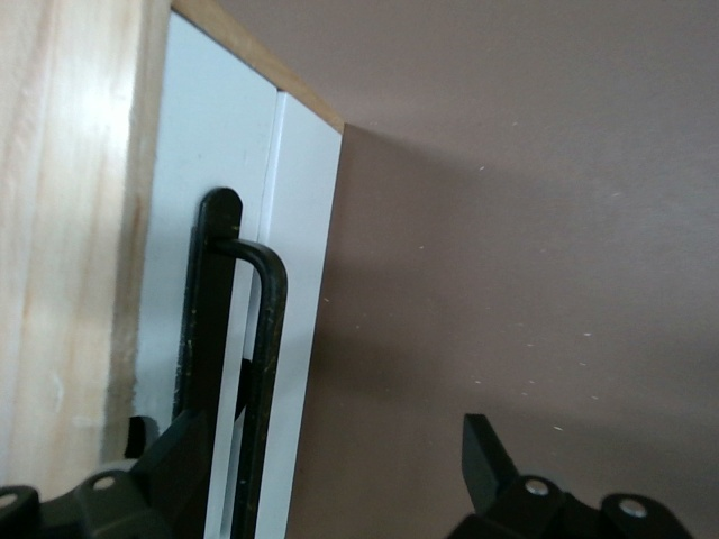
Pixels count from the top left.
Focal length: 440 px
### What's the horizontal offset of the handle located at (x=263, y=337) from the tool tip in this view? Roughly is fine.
3cm left

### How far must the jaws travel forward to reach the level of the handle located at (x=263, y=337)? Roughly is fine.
2cm

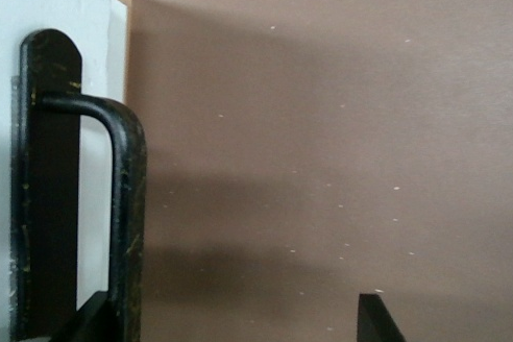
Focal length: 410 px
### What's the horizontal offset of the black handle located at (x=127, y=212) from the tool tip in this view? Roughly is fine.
3cm left

